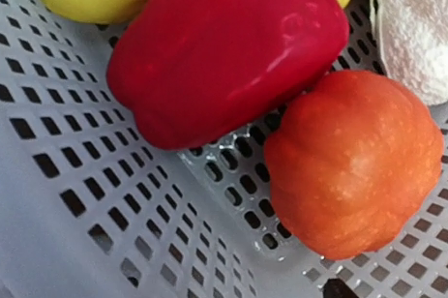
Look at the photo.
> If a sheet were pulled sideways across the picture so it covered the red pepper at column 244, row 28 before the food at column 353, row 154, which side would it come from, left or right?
left
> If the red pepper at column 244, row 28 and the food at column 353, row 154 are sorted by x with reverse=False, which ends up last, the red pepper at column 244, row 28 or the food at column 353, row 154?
the food
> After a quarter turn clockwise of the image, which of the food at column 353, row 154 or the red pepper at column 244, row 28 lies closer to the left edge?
the food
